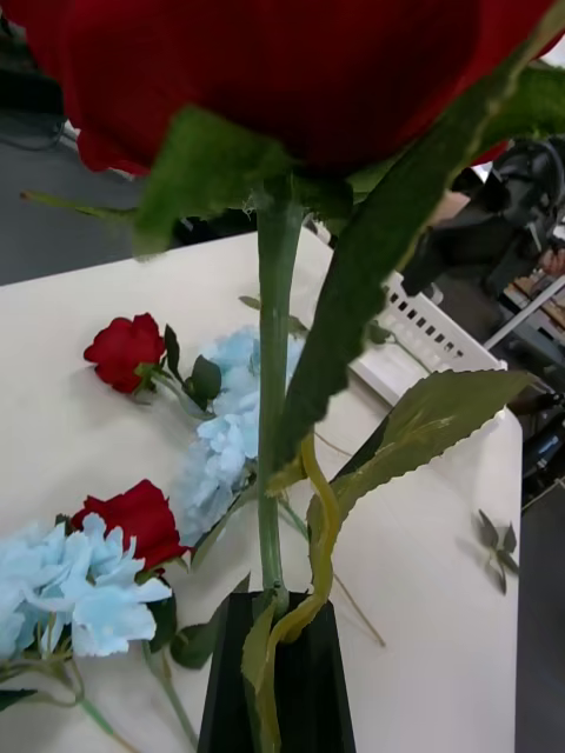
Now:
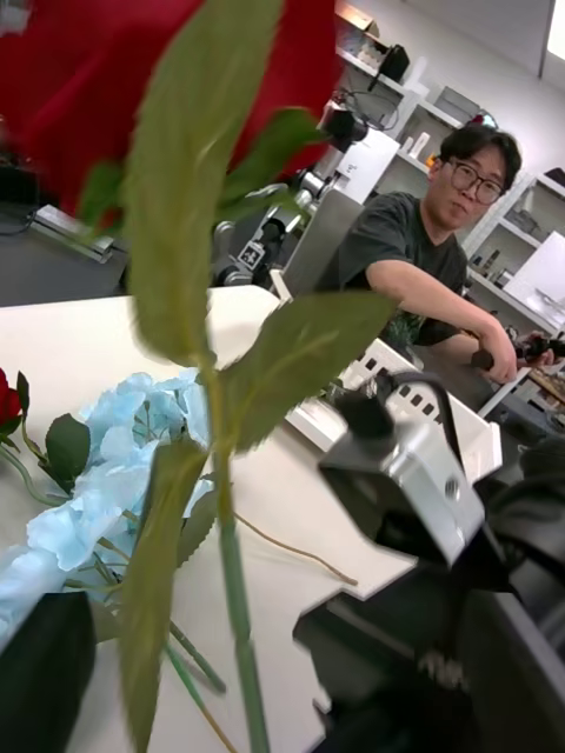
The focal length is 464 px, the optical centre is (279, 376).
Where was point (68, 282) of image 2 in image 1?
[102, 202]
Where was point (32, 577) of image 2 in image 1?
[233, 460]
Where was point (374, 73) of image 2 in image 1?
out of view
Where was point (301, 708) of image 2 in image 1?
[358, 551]
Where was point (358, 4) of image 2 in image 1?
out of view
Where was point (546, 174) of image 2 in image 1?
out of view
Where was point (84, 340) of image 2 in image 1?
[180, 288]
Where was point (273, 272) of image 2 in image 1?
hidden
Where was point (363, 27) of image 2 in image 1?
out of view
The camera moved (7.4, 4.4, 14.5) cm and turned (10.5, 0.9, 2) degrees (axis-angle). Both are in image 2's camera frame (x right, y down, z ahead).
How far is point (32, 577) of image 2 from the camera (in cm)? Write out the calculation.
Match in image 1: (233, 460)
Lens distortion: small
Without the rotation = (233, 460) rotated by (-10.5, -0.9, -2) degrees = (228, 554)
Shift in x = 228 - 32 = 196 px
Pixels from centre = 228 - 279 = -51 px
Depth = (focal length * move right - pixels from centre * move ahead) / shift = (464 * 7.4 - (-51) * 14.5) / 196 = (3433.6 - (-739.5)) / 196 = 4173.1 / 196 = 21.3 cm
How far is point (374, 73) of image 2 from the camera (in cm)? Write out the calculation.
Match in image 1: out of view, so can't triangulate
Depth by eye ≈ 504.7 cm
